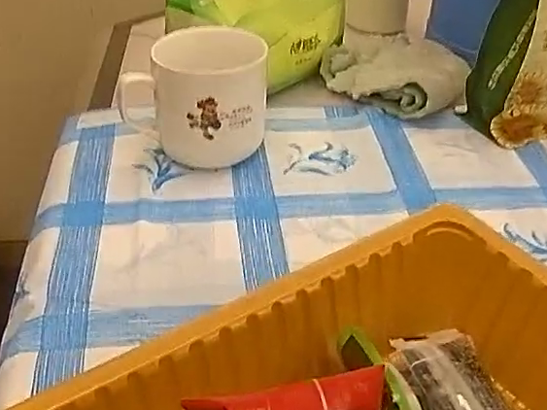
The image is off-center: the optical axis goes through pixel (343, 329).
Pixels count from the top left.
Operator: What translation vector, in mm, points from the camera to the white mug? Axes: x right, y down, z forward.
Robot: (-59, -130, 479)
